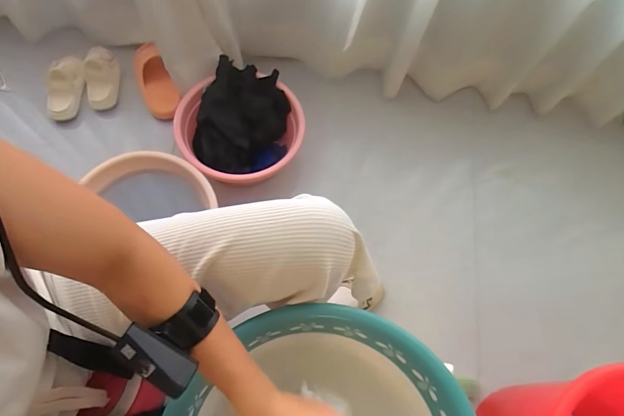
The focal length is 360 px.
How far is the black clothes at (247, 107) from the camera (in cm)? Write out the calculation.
Edge pixels: (253, 65), (223, 173)
True span ≈ 26.8 cm
Span in pixels = √((253 − 223)² + (173 − 65)²) = 112 px
Depth = focal length × true span ÷ span in pixels = 360 × 26.8 ÷ 112 = 86.1 cm
